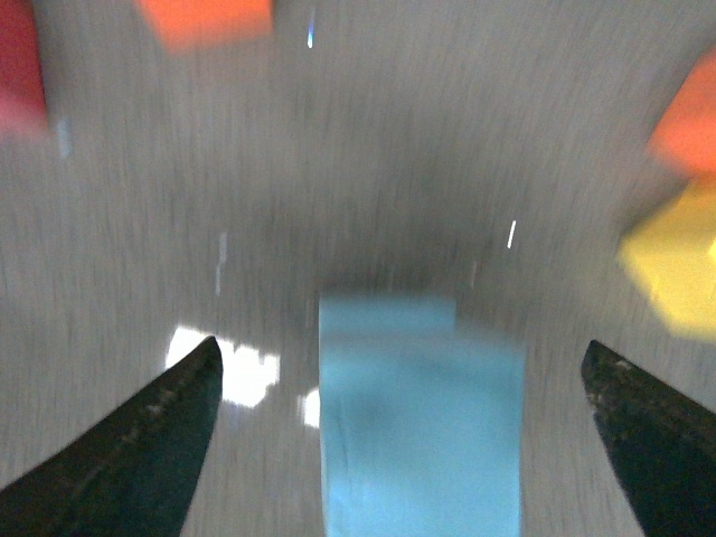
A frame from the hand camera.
> Were the yellow block at (685, 288) swapped with the red block at (24, 111), would the yellow block at (685, 288) move toward the left side of the frame?
yes
> Which half of the frame is the worse place to drop a tool that must not touch the red block at (24, 111), left or right?
left
